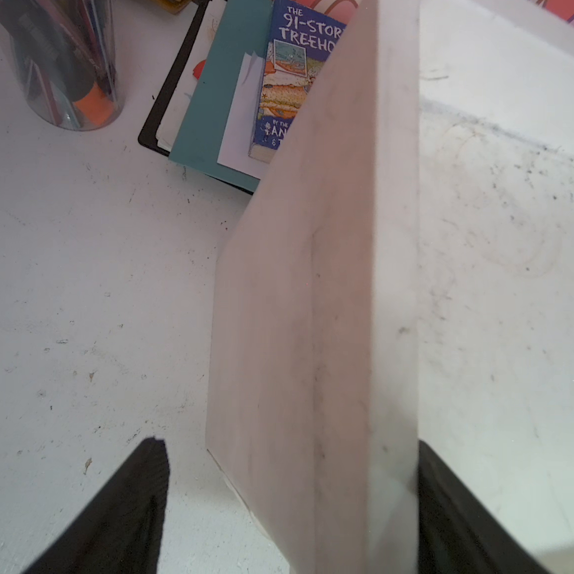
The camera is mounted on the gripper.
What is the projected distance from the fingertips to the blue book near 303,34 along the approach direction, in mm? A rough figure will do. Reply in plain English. The blue book near 303,34: 401 mm.
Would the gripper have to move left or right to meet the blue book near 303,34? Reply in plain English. Right for the blue book near 303,34.
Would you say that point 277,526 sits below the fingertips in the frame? Yes.
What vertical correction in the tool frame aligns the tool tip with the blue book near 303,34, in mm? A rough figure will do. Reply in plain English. You need 142 mm up.
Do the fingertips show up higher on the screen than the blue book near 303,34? No.
